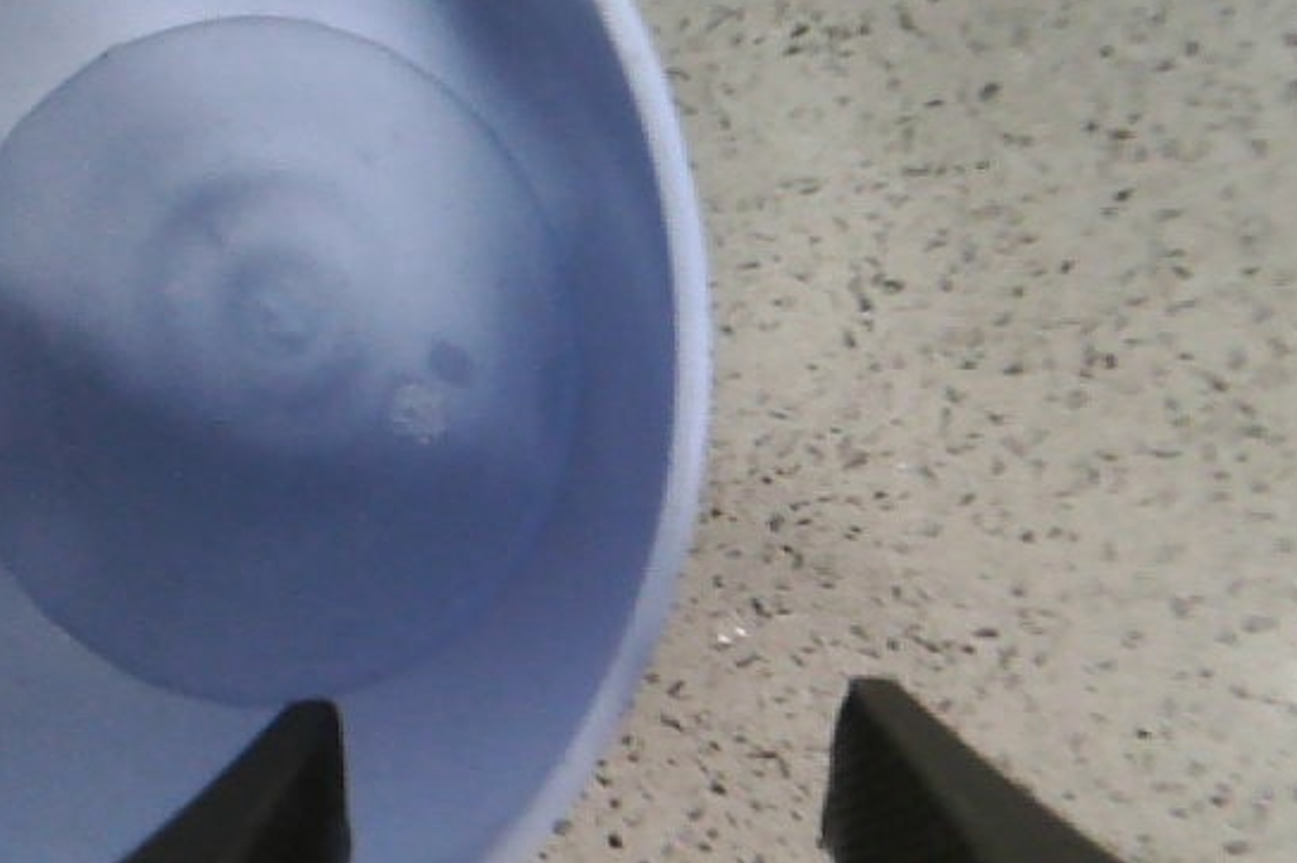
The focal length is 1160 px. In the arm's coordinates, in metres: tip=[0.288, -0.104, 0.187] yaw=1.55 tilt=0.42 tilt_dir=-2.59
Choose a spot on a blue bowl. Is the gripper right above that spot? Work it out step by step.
Blue bowl: at (263, 275)
Spot straight below the gripper: (600, 775)
Gap right in the image ≈ -0.068 m
Gap up in the image ≈ 0.063 m
Image right, in the arm's axes = (cos(yaw), sin(yaw)) = (cos(1.55), sin(1.55)) = (0.021, 1.000)
Image up, in the arm's axes = (-sin(yaw), cos(yaw)) = (-1.000, 0.021)
Move = gap right × image right + gap up × image up = -0.068 × (0.021, 1.000) + 0.063 × (-1.000, 0.021) = (-0.064, -0.067) m
New position = tip + move = (0.288, -0.104) + (-0.064, -0.067) = (0.224, -0.171) m
Distance to move = √((-0.064)² + (-0.067)²) = 0.093 m
Lined up (within 0.02 m)? 0.093 ≥ 0.02, so no
